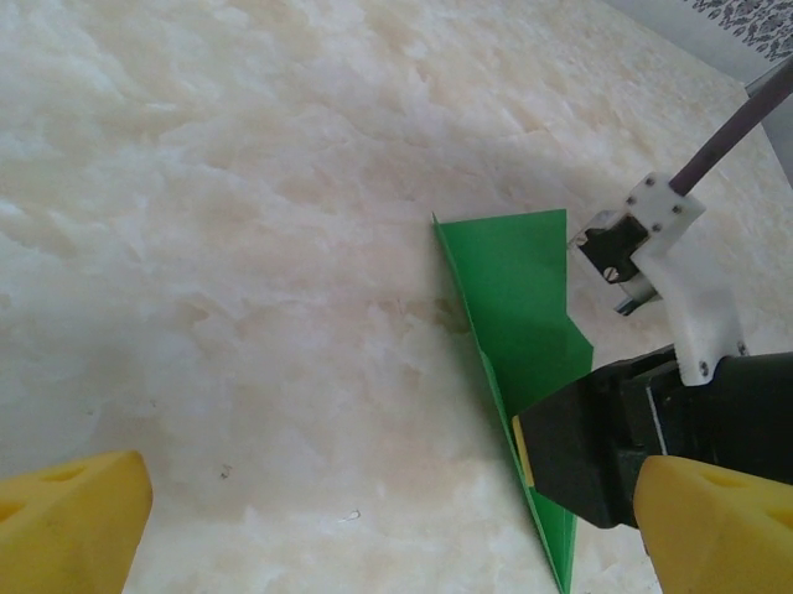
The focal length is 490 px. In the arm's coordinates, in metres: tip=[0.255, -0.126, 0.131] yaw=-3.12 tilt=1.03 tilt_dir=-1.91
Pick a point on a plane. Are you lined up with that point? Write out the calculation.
Plane: at (514, 291)
Going straight down, the gripper lands at: (235, 512)
Gap right in the image ≈ 0.121 m
Gap up in the image ≈ 0.111 m
Image right, in the arm's axes = (cos(yaw), sin(yaw)) = (cos(-3.12), sin(-3.12)) = (-1.000, -0.022)
Image up, in the arm's axes = (-sin(yaw), cos(yaw)) = (0.022, -1.000)
Move = gap right × image right + gap up × image up = 0.121 × (-1.000, -0.022) + 0.111 × (0.022, -1.000) = (-0.119, -0.114) m
New position = tip + move = (0.255, -0.126) + (-0.119, -0.114) = (0.136, -0.240) m
Length of the move = √((-0.119)² + (-0.114)²) = 0.165 m
Lined up (within 0.02 m)? 0.165 ≥ 0.02, so no
